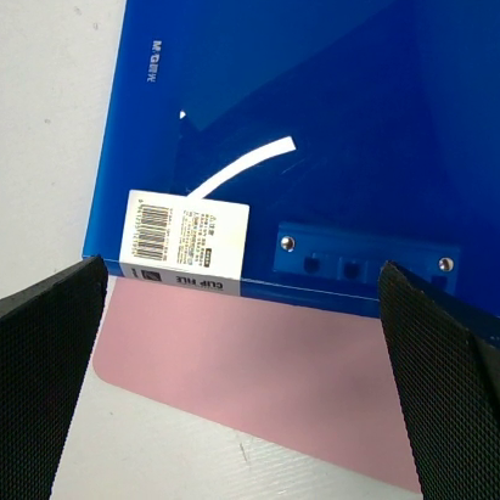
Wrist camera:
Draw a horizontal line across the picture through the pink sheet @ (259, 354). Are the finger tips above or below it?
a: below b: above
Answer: b: above
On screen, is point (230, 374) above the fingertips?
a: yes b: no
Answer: b: no
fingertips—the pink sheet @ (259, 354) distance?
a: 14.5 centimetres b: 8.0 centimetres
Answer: a: 14.5 centimetres
